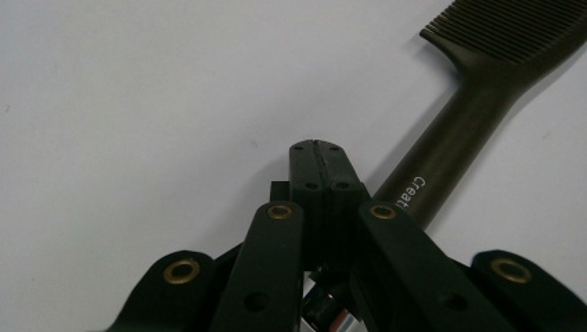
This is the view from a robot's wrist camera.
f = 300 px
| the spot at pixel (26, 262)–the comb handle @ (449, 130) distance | 6 inches. |
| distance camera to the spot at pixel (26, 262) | 4 inches. |
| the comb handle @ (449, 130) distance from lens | 4 inches. |
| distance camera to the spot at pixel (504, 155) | 4 inches. |
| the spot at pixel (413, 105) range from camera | 5 inches. |
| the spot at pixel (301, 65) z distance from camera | 5 inches. |
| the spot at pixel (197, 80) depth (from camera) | 5 inches. |
